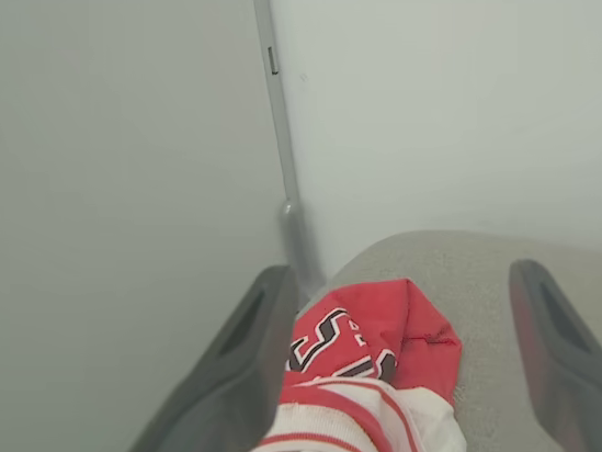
Question: The garment at pixel (x=354, y=434) is how far from the grey vertical strip at pixel (x=272, y=71)?
1) 94.3 cm
2) 208.0 cm
3) 63.5 cm
4) 140.0 cm
Answer: 3) 63.5 cm

Question: What's the depth to the garment at pixel (x=354, y=434)?
1) 6.7 cm
2) 22.5 cm
3) 12.3 cm
4) 3.7 cm
Answer: 2) 22.5 cm

Question: Camera distance of the spot at pixel (x=72, y=394)?
1) 29.3 cm
2) 62.7 cm
Answer: 2) 62.7 cm

Question: Which one is farther, camera-wise: the spot at pixel (x=123, y=393) or the grey vertical strip at pixel (x=272, y=71)?
1) the spot at pixel (x=123, y=393)
2) the grey vertical strip at pixel (x=272, y=71)
Answer: 2) the grey vertical strip at pixel (x=272, y=71)

Question: how far is it the spot at pixel (x=122, y=143) to the spot at pixel (x=268, y=25)
1) 46.0 cm
2) 27.2 cm
Answer: 2) 27.2 cm

Question: How much distance separates the camera from the spot at pixel (x=419, y=47)?
1) 129.9 cm
2) 257.2 cm
3) 65.6 cm
4) 33.2 cm
Answer: 3) 65.6 cm

Question: need distance the spot at pixel (x=72, y=394) to the spot at pixel (x=419, y=47)
1) 55.7 cm
2) 12.6 cm
3) 117.0 cm
4) 26.5 cm
Answer: 1) 55.7 cm

